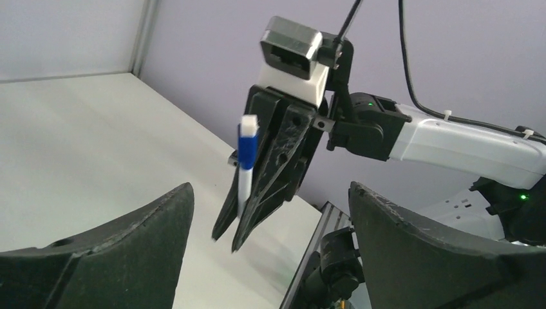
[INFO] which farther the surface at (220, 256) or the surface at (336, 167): The surface at (336, 167)
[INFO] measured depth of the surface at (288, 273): 53.3 cm
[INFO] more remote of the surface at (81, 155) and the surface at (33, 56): The surface at (33, 56)
